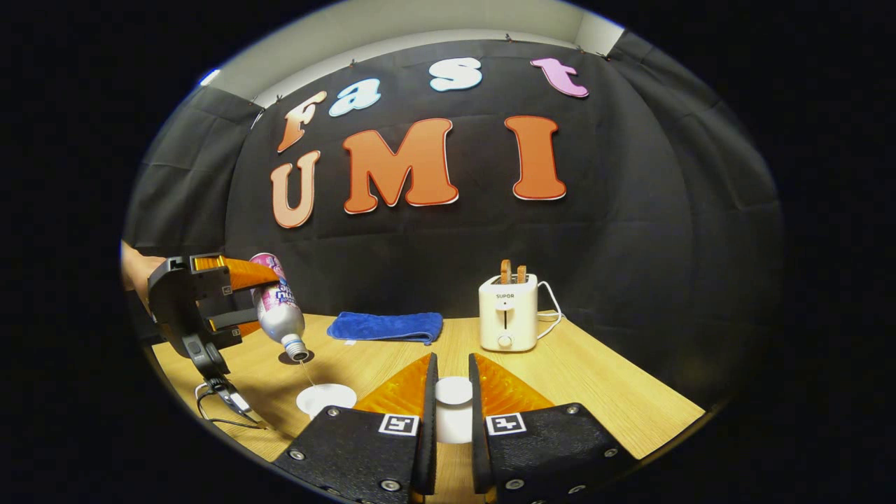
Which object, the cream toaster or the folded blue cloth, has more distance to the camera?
the folded blue cloth
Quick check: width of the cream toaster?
0.118 m
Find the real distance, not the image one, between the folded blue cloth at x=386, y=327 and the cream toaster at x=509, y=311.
0.372 m
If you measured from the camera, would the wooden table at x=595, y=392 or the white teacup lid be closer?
the white teacup lid
